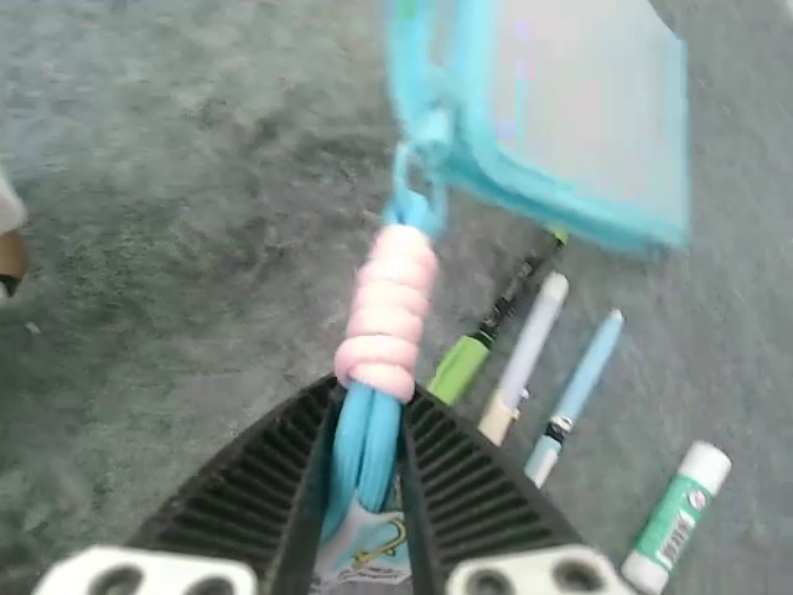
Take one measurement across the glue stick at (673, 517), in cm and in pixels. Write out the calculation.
Physical span ≈ 2.1 cm
Endpoints: (657, 507), (694, 529)
Span in pixels = √((694 − 657)² + (529 − 507)²) = 43 px
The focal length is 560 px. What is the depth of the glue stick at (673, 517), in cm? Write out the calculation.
Distance from the camera = focal length × physical span ÷ span in pixels = 560 × 2.1 ÷ 43 = 27.3 cm
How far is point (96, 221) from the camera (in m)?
0.246
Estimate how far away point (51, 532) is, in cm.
22.0
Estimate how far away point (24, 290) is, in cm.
23.3
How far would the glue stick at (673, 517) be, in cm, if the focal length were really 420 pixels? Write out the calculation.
Distance from the camera = focal length × physical span ÷ span in pixels = 420 × 2.1 ÷ 43 = 20.5 cm
